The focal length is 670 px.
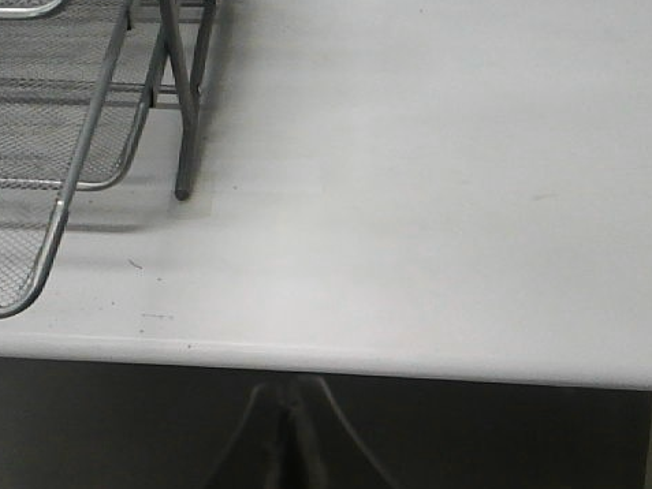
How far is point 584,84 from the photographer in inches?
20.20

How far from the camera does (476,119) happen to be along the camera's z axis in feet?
1.628

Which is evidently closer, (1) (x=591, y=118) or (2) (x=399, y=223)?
(2) (x=399, y=223)

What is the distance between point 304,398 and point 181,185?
0.370m

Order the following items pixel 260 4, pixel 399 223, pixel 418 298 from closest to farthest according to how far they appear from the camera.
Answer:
pixel 418 298 → pixel 399 223 → pixel 260 4

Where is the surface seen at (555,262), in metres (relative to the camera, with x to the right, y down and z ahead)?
(0.142, 0.012, 0.430)

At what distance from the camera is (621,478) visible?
1025 mm

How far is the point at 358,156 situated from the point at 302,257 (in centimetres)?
9.3

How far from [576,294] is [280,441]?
1.190 ft

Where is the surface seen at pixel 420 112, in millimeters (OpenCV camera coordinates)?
(69, -97, 502)

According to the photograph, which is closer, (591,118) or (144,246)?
(144,246)

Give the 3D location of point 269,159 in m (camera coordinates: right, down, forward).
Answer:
(-0.040, -0.061, 0.479)

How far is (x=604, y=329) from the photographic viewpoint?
0.405m

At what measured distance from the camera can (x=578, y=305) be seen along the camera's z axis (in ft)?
1.357

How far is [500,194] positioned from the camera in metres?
0.459

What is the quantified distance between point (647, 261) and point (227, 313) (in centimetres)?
26.0

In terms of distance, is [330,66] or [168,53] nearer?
[168,53]

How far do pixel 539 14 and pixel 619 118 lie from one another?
0.391 ft

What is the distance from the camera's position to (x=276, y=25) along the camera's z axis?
1.824ft

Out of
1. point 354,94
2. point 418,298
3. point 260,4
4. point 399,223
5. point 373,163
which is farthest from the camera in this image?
point 260,4

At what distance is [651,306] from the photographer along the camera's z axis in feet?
1.355

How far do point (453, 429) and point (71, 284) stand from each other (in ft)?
2.552

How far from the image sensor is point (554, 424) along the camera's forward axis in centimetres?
106.7
